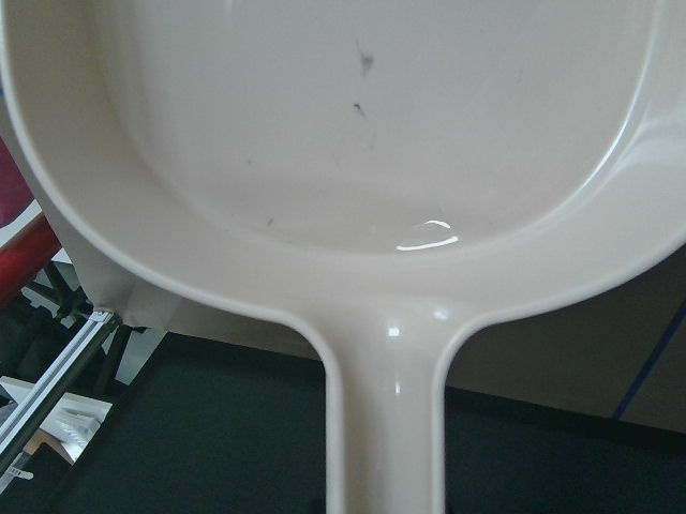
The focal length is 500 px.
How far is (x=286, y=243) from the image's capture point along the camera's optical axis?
0.577ft

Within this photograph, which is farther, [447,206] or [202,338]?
[202,338]

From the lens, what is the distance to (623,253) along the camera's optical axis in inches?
5.42

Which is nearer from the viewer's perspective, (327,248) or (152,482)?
(327,248)

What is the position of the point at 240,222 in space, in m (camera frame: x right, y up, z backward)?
(-0.037, 0.014, -0.179)

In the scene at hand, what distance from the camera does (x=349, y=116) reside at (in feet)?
0.58

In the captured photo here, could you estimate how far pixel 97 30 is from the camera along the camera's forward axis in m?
0.18

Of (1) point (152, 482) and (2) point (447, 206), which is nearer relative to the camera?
(2) point (447, 206)

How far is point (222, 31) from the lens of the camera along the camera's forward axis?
0.579ft

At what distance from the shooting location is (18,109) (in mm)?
148

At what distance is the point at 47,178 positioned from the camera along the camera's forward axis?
14.5 centimetres

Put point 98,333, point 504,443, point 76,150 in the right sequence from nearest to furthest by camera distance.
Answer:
point 76,150
point 504,443
point 98,333

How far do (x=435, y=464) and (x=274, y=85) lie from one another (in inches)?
5.30

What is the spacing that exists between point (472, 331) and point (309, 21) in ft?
0.39

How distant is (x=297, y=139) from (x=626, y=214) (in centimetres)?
11.0

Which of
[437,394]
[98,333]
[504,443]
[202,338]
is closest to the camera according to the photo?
[437,394]

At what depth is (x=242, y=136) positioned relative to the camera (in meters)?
0.18

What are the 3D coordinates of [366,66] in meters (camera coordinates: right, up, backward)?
(0.008, 0.067, -0.173)

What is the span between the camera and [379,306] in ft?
0.47

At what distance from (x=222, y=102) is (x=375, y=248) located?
0.08 meters

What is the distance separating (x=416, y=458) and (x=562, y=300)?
0.06 meters

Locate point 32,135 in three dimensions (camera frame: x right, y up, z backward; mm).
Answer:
(-93, 37, -149)

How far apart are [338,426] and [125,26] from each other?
0.514 ft
